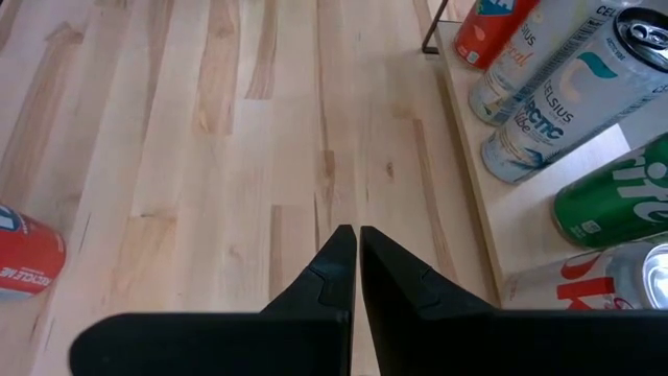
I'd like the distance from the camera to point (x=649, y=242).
191 millimeters
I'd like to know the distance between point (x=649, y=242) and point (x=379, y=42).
365 millimeters
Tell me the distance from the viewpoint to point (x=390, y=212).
354 millimeters
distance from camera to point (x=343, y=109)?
400 millimeters
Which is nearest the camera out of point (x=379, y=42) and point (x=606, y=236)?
point (x=606, y=236)
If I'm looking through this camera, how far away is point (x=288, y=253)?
322 millimeters
